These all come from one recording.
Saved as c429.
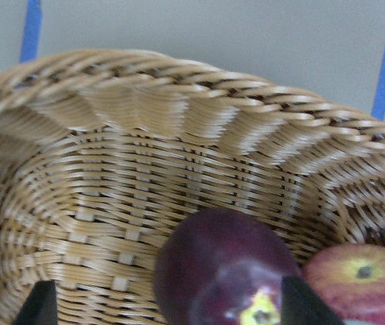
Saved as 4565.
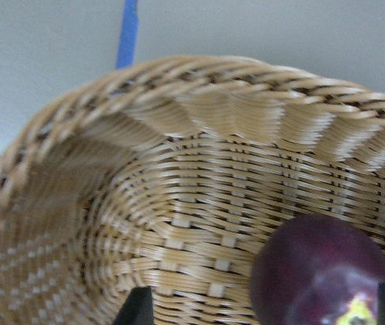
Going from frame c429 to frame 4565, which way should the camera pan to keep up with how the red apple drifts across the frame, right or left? right
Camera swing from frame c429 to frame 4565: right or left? left
